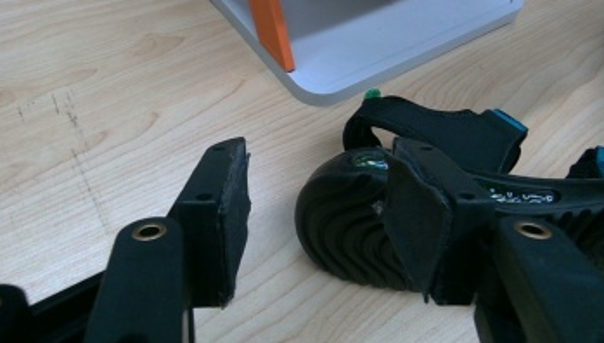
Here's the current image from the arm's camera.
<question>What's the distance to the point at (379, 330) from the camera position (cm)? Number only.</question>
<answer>18.4</answer>
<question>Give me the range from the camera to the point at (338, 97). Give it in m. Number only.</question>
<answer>0.261</answer>
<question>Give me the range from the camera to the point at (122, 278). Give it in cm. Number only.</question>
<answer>6.2</answer>
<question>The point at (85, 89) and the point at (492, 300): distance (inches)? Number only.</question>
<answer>10.4</answer>
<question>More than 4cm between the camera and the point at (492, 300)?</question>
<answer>Yes</answer>
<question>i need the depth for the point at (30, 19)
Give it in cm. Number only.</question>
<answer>27.8</answer>
